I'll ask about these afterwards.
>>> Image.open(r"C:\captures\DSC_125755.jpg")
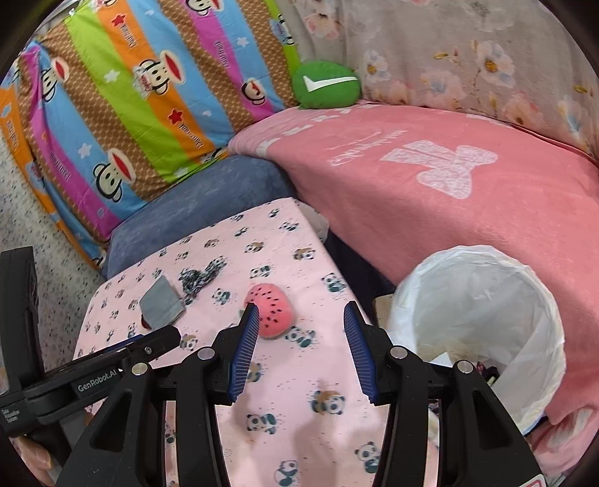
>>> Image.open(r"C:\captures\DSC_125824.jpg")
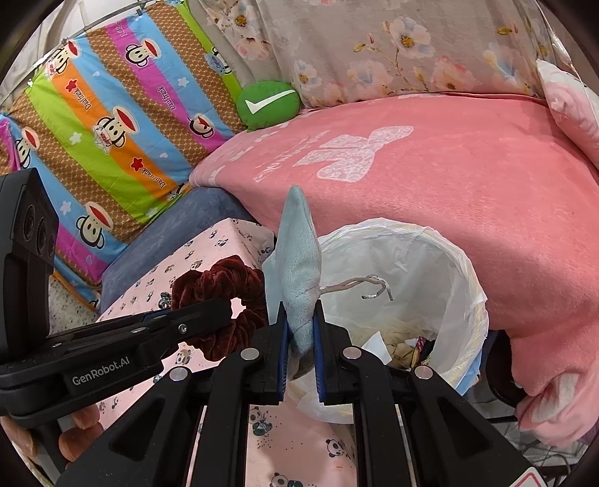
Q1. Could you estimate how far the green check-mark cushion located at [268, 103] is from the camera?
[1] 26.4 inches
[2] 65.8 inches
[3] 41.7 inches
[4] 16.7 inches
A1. 3

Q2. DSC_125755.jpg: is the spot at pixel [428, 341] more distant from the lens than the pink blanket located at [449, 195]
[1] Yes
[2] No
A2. 1

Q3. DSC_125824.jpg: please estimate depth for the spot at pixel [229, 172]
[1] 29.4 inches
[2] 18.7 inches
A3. 1

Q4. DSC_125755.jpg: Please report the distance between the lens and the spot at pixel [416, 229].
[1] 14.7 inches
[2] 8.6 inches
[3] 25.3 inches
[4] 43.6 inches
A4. 1

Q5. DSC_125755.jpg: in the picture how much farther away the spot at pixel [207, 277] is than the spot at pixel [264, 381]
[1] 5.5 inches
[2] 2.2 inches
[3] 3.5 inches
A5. 1

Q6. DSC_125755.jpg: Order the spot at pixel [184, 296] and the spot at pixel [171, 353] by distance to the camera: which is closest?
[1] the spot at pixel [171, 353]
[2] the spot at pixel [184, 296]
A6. 1

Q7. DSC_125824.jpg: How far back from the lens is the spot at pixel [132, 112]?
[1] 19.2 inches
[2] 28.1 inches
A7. 2

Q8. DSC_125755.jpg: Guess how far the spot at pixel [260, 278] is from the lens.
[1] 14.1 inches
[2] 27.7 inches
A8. 1

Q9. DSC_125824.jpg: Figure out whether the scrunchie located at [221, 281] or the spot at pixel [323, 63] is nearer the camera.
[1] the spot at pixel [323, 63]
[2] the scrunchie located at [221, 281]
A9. 2

